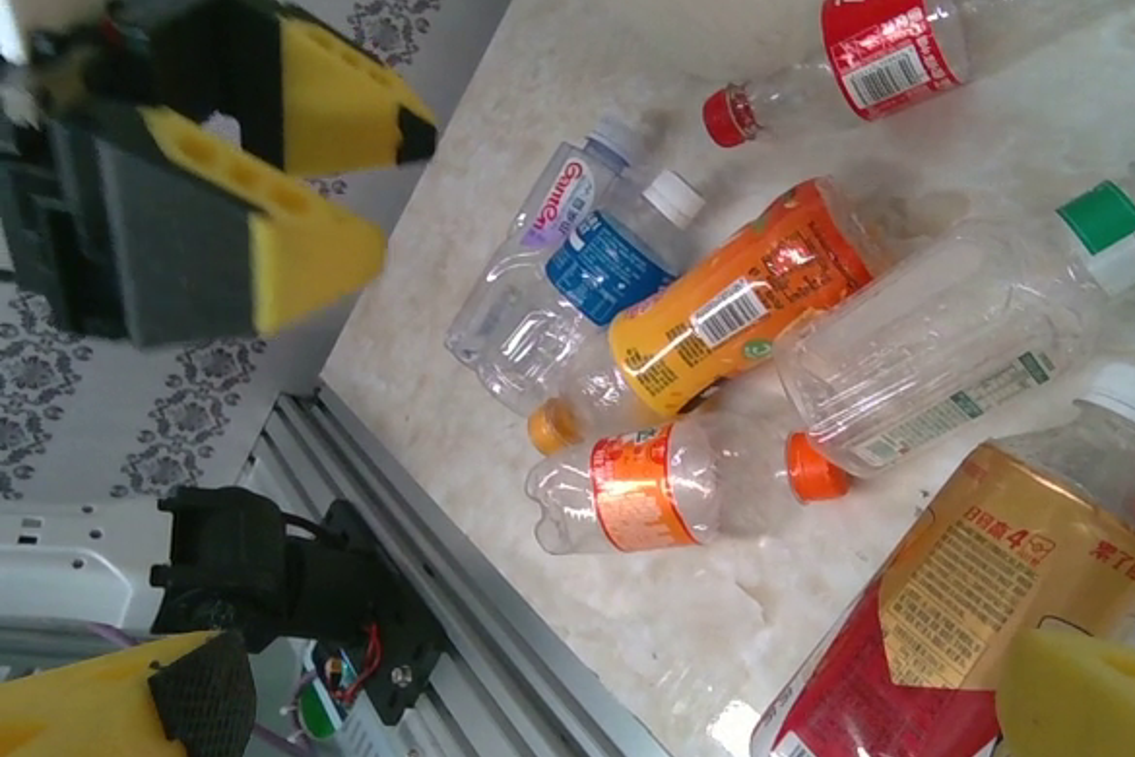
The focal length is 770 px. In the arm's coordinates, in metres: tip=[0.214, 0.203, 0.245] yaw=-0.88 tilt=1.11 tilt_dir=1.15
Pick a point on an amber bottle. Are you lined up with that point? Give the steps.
Amber bottle: at (932, 682)
Where the gripper would land if lowered straight down: (1093, 734)
Offset right in the picture ≈ -0.025 m
Offset up in the picture ≈ 0.013 m
Picture right, in the arm's axes = (cos(yaw), sin(yaw)) = (cos(-0.88), sin(-0.88)) = (0.637, -0.771)
Picture up, in the arm's axes = (-sin(yaw), cos(yaw)) = (0.771, 0.637)
Move = offset right × picture right + offset up × picture up = -0.025 × (0.637, -0.771) + 0.013 × (0.771, 0.637) = (-0.006, 0.028) m
Goal = tip + move = (0.214, 0.203) + (-0.006, 0.028) = (0.208, 0.231) m
Distance to move = √((-0.006)² + 0.028²) = 0.029 m
Lined up (within 0.02 m)? 0.029 ≥ 0.02, so no
